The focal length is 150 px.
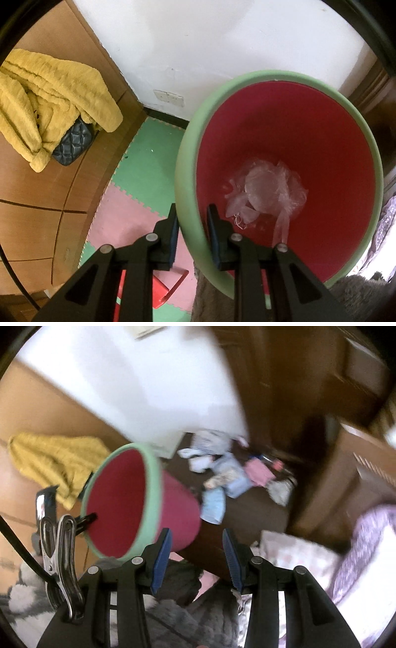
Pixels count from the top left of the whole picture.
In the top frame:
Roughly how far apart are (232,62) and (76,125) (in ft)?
1.96

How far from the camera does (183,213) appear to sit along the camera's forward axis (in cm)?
8.8

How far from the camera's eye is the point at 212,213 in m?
0.10

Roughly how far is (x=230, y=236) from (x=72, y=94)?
1.927ft

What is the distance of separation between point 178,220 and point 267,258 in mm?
60

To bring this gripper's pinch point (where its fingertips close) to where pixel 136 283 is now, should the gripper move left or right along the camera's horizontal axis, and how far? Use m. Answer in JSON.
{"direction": "left", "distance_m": 0.023}

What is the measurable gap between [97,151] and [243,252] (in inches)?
35.15

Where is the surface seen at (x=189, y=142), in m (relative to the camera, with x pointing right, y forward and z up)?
(-0.002, 0.104, 0.018)

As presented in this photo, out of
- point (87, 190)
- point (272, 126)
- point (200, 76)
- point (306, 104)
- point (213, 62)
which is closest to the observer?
point (306, 104)

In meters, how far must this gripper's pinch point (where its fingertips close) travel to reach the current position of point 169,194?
0.80

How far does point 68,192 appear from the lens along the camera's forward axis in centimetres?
59.7

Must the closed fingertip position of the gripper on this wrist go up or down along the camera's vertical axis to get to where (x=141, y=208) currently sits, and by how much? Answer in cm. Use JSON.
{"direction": "down", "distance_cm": 22.1}

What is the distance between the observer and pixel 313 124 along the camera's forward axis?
0.14 metres

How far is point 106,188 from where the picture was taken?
96.8 centimetres

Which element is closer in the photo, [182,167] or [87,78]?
[182,167]

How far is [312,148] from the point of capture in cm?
16.5

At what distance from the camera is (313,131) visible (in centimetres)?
14.9

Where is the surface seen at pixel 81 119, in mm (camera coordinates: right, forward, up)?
(-434, 452, 194)

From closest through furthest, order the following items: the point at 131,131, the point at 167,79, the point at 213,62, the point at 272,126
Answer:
the point at 272,126, the point at 213,62, the point at 167,79, the point at 131,131

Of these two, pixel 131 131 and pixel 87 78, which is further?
pixel 131 131

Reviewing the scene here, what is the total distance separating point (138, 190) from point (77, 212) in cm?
44.2

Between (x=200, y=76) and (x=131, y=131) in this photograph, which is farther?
(x=131, y=131)

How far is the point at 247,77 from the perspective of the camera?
0.12 m

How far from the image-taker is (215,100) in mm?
115

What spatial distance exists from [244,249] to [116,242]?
107.7 centimetres

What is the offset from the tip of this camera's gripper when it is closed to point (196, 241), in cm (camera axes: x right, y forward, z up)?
(0.3, -4.8, -0.8)

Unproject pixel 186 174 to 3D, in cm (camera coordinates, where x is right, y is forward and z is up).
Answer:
(-0.3, 9.5, -0.3)
